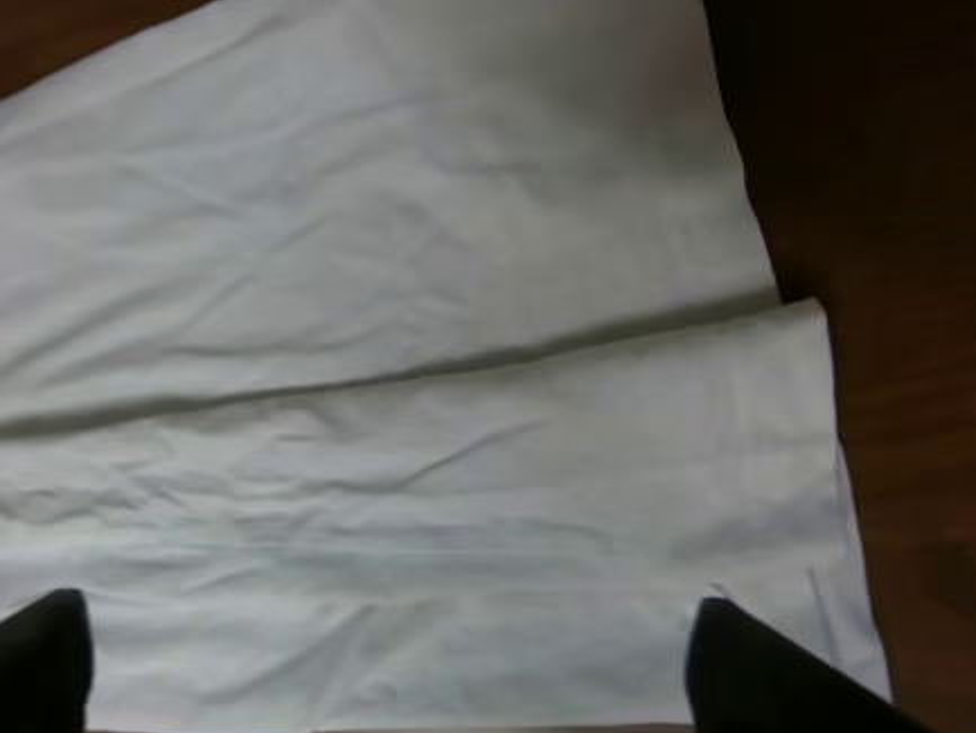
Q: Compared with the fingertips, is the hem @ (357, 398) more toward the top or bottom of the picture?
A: Top.
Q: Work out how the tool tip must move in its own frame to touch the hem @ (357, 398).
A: 1.3 cm left, 4.4 cm down, 16.9 cm forward.
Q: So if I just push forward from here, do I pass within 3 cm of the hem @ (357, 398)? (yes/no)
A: No.
